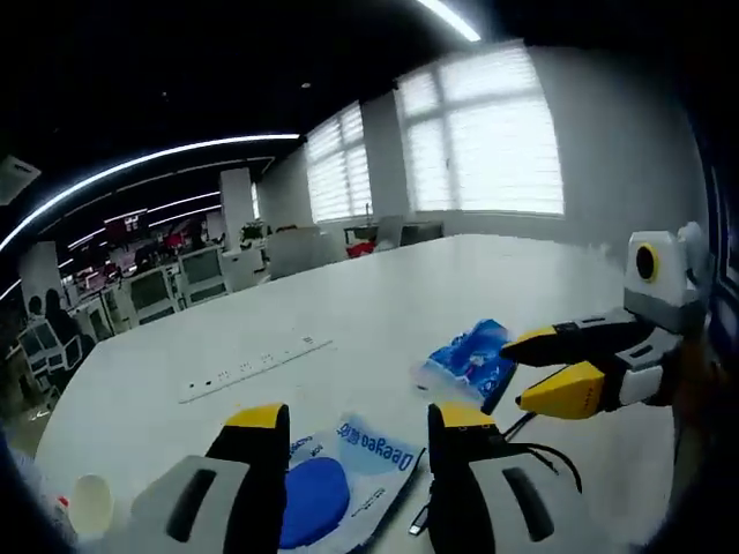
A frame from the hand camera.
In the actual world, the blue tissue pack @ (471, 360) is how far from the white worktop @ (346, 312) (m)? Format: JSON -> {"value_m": 0.34}
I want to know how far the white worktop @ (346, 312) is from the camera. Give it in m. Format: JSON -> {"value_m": 0.55}
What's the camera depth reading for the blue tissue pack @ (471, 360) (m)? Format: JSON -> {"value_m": 0.26}
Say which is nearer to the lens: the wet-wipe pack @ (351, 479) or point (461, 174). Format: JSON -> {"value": "wet-wipe pack @ (351, 479)"}
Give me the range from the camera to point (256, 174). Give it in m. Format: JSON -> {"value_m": 5.95}
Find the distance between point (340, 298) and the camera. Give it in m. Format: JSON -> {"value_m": 0.65}
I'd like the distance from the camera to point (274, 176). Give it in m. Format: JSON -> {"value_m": 5.68}
